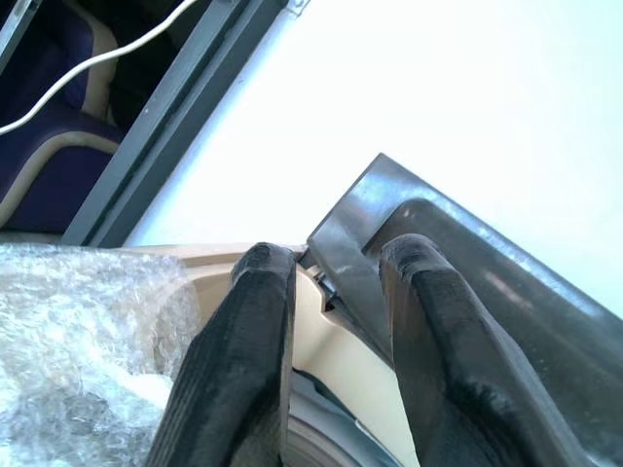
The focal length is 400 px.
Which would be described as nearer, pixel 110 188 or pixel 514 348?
pixel 514 348

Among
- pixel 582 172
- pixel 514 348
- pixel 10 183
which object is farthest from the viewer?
pixel 10 183

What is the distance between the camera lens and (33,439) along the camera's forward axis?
12.4 centimetres

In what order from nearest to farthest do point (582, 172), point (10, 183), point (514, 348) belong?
point (514, 348), point (582, 172), point (10, 183)

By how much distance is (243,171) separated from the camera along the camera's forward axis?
0.66 meters

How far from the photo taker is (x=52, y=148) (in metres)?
1.07

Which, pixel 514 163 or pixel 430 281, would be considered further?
pixel 514 163

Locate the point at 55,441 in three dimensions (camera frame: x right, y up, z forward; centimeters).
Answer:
(-8.2, -6.8, 12.6)

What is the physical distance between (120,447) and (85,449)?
0.034ft

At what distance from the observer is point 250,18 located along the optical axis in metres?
0.64

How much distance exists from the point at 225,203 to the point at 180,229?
9.0 cm

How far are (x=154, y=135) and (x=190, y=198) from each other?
0.12 meters

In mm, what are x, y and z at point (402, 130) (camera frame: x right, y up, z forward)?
(136, 147, 589)

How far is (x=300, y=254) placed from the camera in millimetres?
484

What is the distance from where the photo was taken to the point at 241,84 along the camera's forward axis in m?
0.67

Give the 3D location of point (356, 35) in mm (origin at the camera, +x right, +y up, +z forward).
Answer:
(71, 305, 620)

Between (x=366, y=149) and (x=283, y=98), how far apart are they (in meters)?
0.17

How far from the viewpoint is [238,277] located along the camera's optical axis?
0.08 m

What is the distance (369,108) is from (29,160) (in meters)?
0.96

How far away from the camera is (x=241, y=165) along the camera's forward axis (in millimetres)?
658

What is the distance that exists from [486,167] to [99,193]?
24.12 inches

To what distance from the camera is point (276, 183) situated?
639 mm
